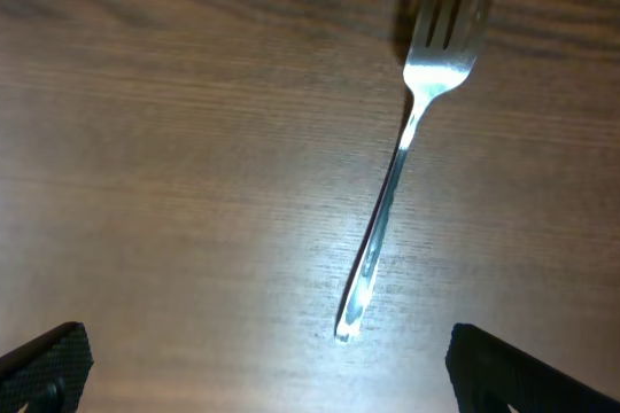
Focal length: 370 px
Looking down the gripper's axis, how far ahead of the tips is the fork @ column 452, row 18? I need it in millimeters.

That'd be 86 millimeters.

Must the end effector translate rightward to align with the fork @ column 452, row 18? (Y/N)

Y

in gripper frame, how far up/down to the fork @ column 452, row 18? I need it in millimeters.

Move the gripper 77 millimeters up.

